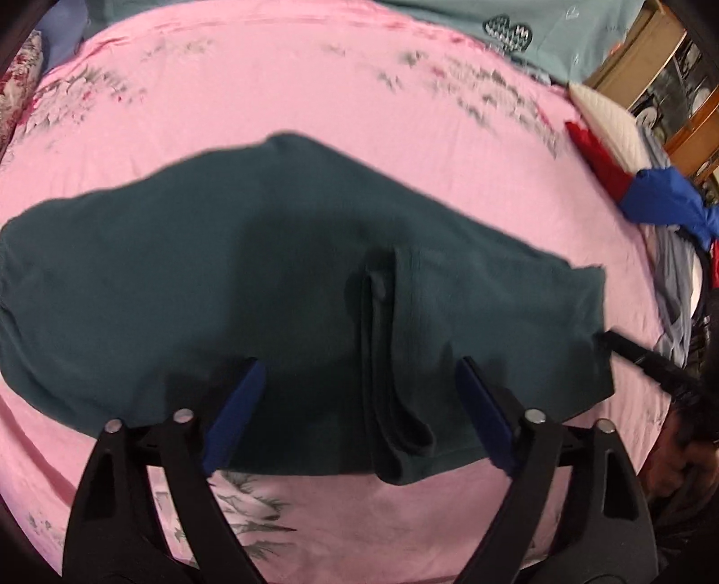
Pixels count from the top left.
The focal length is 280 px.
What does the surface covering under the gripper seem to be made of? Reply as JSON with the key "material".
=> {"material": "fabric"}
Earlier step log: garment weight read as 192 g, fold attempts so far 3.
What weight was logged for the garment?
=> 192 g
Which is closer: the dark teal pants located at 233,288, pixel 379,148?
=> the dark teal pants located at 233,288
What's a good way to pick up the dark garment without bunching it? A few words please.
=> Pinch an edge and lift slowly.
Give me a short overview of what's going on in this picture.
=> A dark teal piece of clothing lies partly folded on a pink sheet with a floral print. Black gripper fingers with blue inner pads reach in from the bottom, and another dark tool tip touches the garment at the right, near a person's hand. More fabric in red, blue, white and grey is piled along the right side.
